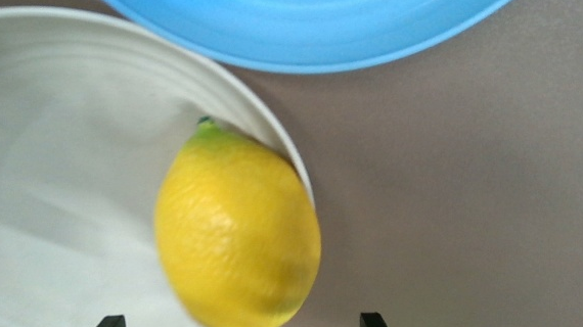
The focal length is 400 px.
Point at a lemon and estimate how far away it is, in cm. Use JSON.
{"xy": [237, 230], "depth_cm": 15.1}
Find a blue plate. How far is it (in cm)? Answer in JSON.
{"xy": [289, 0], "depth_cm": 14.1}
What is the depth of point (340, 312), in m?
0.24
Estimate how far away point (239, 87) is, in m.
0.16
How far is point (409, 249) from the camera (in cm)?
21.8
